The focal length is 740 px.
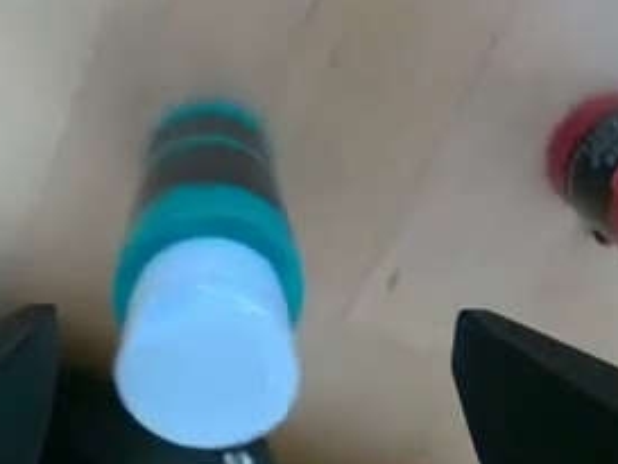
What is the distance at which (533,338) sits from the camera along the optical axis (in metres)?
0.100

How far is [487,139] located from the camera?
20.5cm

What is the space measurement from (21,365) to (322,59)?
0.127 metres

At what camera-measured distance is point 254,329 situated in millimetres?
105

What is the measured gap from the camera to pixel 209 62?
0.609 feet

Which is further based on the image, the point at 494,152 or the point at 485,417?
the point at 494,152

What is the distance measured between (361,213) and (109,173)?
0.071 metres

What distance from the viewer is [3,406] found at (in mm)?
80

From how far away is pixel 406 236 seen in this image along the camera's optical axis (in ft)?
0.703

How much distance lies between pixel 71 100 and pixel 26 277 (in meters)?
0.055

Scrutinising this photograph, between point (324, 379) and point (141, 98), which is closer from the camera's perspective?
point (141, 98)

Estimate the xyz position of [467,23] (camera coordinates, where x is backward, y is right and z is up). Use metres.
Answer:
(-0.192, 0.039, 0.053)

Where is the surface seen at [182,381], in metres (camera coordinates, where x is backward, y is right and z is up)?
(-0.106, -0.019, -0.022)

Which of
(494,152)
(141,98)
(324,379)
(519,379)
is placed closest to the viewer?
(519,379)

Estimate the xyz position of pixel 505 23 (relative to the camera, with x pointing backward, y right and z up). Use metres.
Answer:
(-0.193, 0.048, 0.053)

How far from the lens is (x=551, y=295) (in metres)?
0.229

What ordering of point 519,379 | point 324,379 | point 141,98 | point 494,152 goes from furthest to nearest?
point 324,379
point 494,152
point 141,98
point 519,379

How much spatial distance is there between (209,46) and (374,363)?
4.26 inches

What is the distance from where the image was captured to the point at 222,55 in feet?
0.608

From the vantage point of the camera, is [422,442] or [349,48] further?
[422,442]

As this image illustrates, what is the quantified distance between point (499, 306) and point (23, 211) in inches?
5.54

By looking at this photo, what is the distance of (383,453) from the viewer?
24.6 cm

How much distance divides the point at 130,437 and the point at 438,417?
0.323 feet
